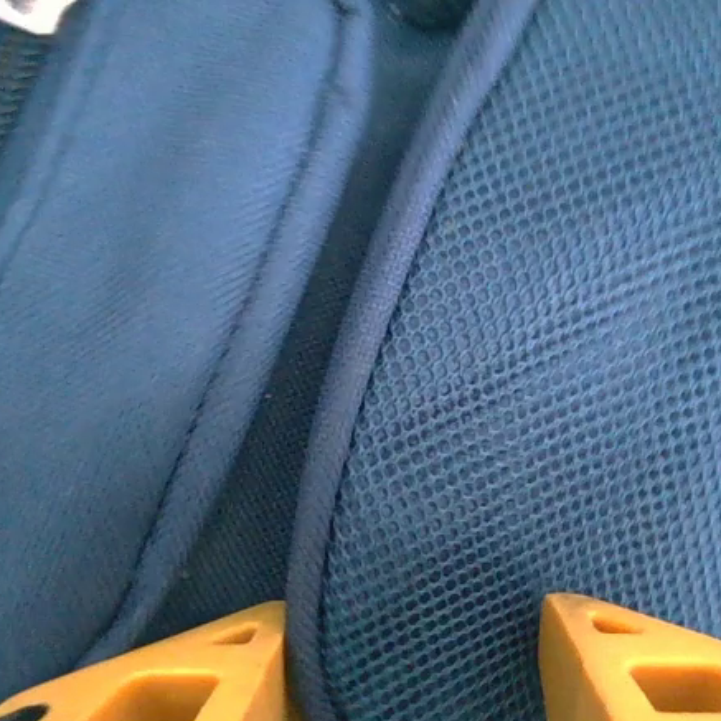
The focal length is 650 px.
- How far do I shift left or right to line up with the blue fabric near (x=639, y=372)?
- Right: 2.9 centimeters.
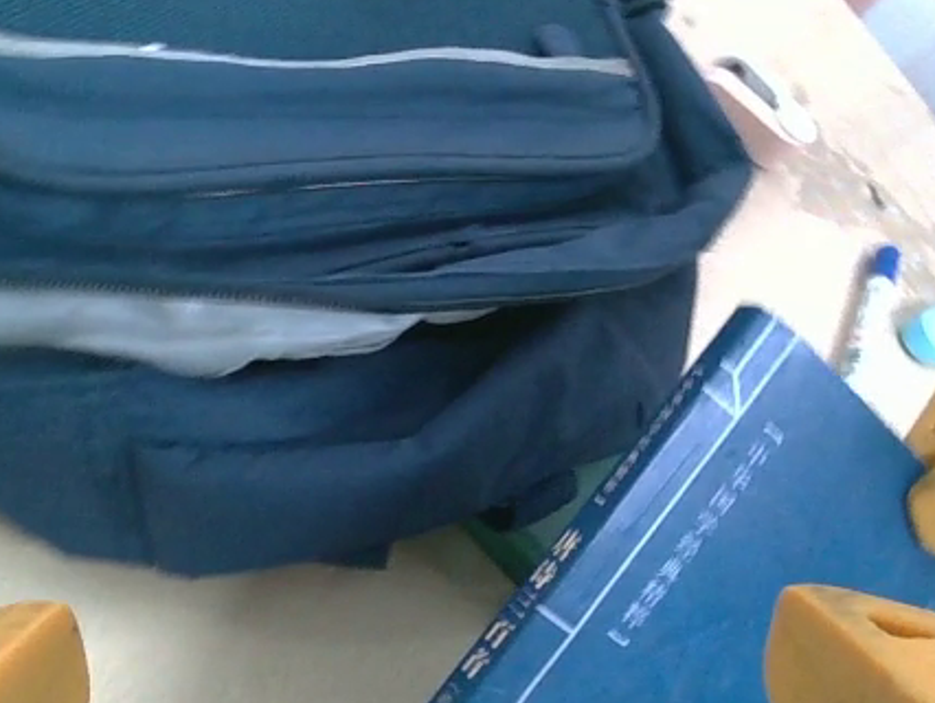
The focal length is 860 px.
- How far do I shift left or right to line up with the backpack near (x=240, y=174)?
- Left: 4.7 centimeters.
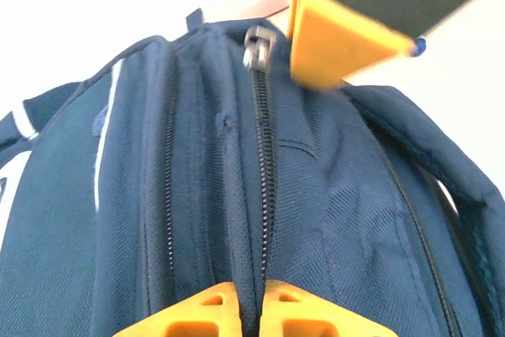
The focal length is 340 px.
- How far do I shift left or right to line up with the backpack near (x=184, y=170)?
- Left: 2.4 centimeters.
